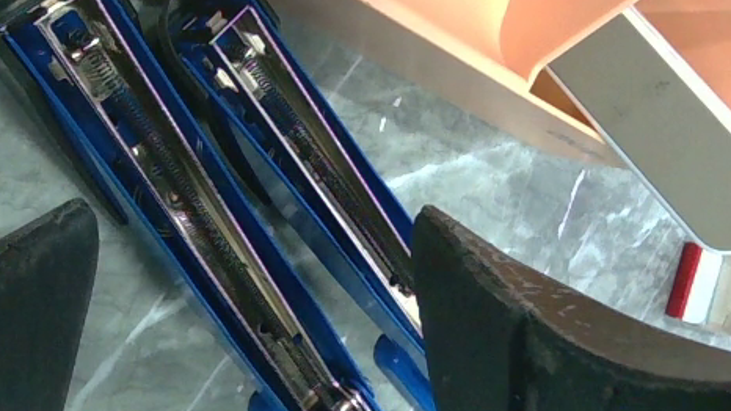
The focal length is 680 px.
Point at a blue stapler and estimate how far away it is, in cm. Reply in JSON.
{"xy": [297, 157], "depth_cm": 16.7}
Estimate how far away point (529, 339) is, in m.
0.081
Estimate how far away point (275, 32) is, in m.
0.157
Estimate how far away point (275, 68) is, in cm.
15.8
